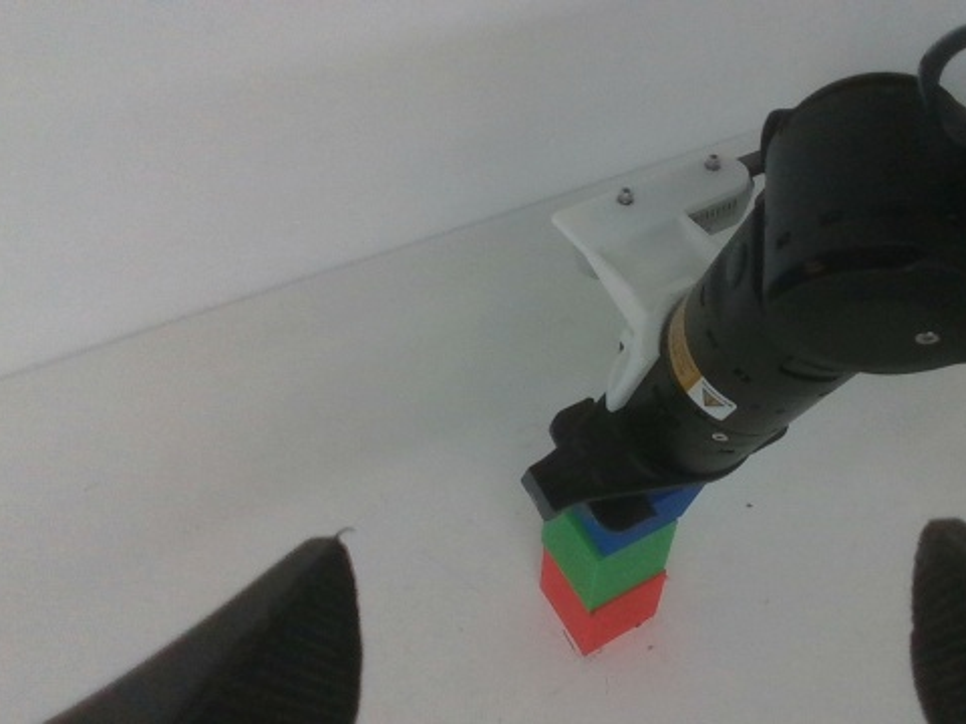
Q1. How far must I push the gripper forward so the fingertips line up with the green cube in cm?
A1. ~28.4 cm

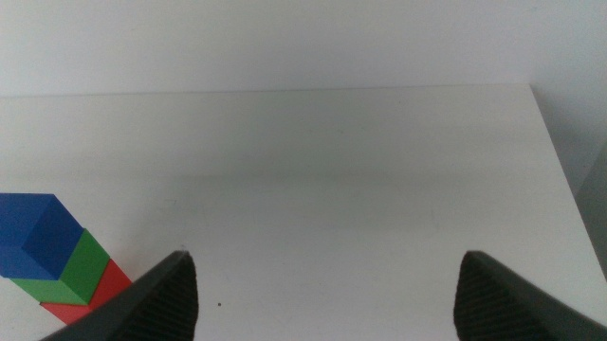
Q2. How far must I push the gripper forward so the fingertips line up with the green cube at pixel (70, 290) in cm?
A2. ~19.8 cm

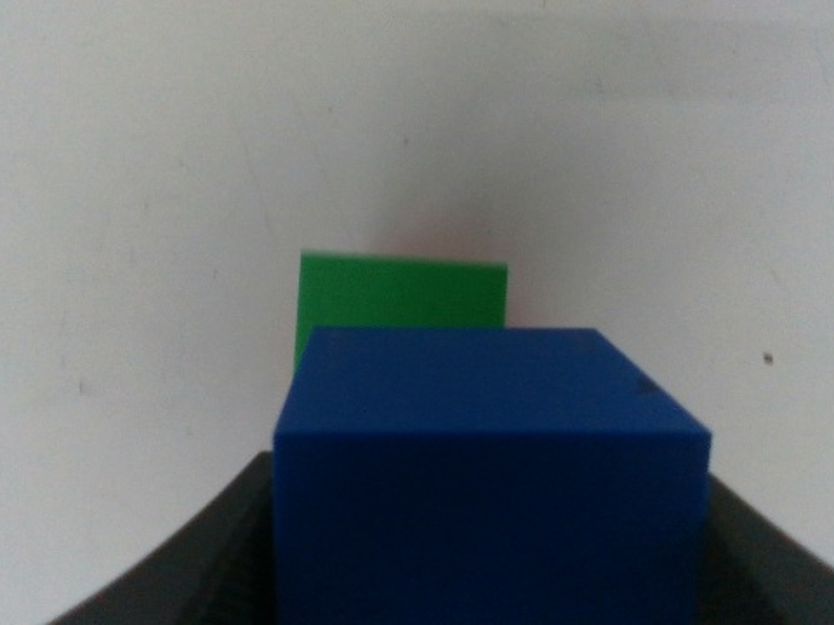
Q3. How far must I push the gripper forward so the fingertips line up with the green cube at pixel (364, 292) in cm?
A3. ~8.9 cm

